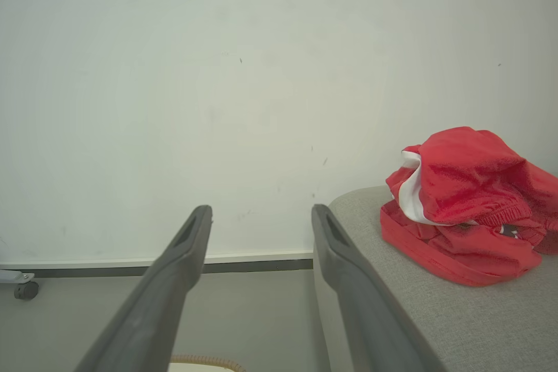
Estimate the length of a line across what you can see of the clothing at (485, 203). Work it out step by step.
Real span ≈ 14.6 cm
Edges: (442, 277), (516, 153)
Apparent span = √((516 − 442)² + (277 − 153)²) = 144 px
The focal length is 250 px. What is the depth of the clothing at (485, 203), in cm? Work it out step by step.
Depth = focal length × real span ÷ apparent span = 250 × 14.6 ÷ 144 = 25.3 cm
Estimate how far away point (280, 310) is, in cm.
66.7
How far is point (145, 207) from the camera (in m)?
0.70
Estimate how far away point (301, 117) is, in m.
0.58
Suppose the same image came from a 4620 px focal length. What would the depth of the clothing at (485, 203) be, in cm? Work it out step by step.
Depth = focal length × real span ÷ apparent span = 4620 × 14.6 ÷ 144 = 468.4 cm
